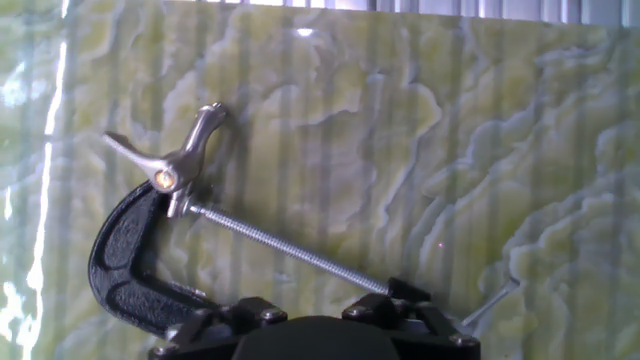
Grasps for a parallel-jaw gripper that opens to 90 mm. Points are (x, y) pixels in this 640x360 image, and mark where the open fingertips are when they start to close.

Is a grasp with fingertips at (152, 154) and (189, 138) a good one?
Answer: No

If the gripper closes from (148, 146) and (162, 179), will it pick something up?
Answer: No

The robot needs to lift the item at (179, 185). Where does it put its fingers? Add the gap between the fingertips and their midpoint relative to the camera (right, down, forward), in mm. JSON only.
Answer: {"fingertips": [[172, 139], [198, 198]], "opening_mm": 54, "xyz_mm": [-114, -6, 375]}

